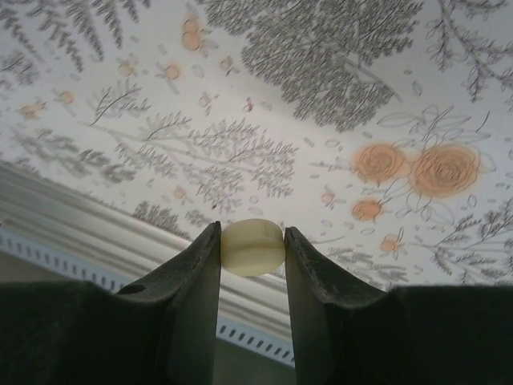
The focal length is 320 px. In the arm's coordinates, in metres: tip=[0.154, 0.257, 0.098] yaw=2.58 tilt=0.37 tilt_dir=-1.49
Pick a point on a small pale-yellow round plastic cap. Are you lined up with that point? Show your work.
Small pale-yellow round plastic cap: at (252, 243)
Going straight down, the gripper lands at: (254, 231)
Gap right in the picture ≈ 0.002 m
Gap up in the picture ≈ 0.004 m
Picture right, in the arm's axes = (cos(yaw), sin(yaw)) = (cos(2.58), sin(2.58)) = (-0.846, 0.533)
Picture up, in the arm's axes = (-sin(yaw), cos(yaw)) = (-0.533, -0.846)
Move = gap right × picture right + gap up × picture up = 0.002 × (-0.846, 0.533) + 0.004 × (-0.533, -0.846) = (-0.004, -0.002) m
Target = tip + move = (0.154, 0.257) + (-0.004, -0.002) = (0.150, 0.255) m
Length of the move = √((-0.004)² + (-0.002)²) = 0.004 m
Lined up (within 0.02 m)? 0.004 < 0.02, so yes
